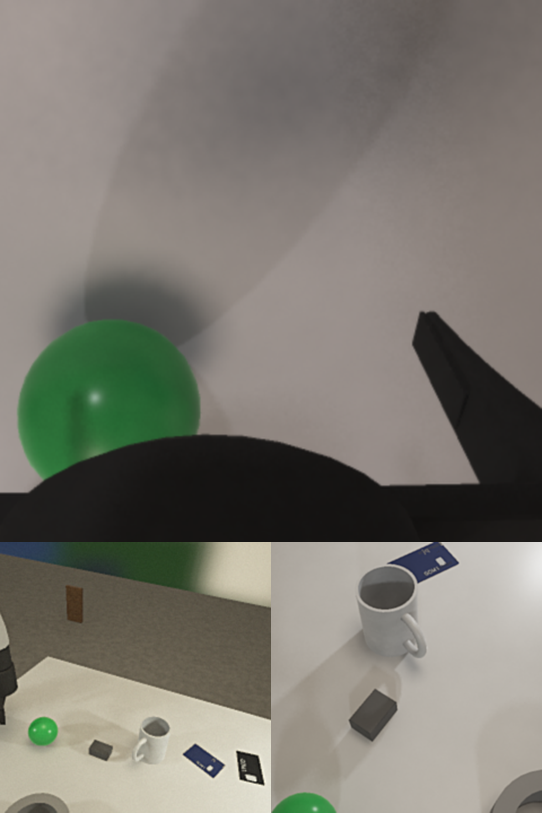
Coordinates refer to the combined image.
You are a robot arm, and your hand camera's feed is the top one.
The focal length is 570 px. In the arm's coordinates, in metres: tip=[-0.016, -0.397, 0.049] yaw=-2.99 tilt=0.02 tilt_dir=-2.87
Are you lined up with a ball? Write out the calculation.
Ball: pixel (103, 394)
Going straight down, the gripper lands at: (193, 182)
Gap right in the picture ≈ -0.030 m
Gap up in the picture ≈ -0.047 m
Picture right, in the arm's axes = (cos(yaw), sin(yaw)) = (cos(-2.99), sin(-2.99)) = (-0.989, -0.151)
Picture up, in the arm's axes = (-sin(yaw), cos(yaw)) = (0.151, -0.989)
Move = gap right · picture right + gap up · picture up = -0.030 · (-0.989, -0.151) + (-0.047) · (0.151, -0.989) = (0.023, 0.051) m
Target = tip + move = (-0.016, -0.397) + (0.023, 0.051) = (0.007, -0.346) m
Length of the move = √(0.023² + 0.051²) = 0.056 m
Lined up (within 0.02 m)? 0.056 ≥ 0.02, so no
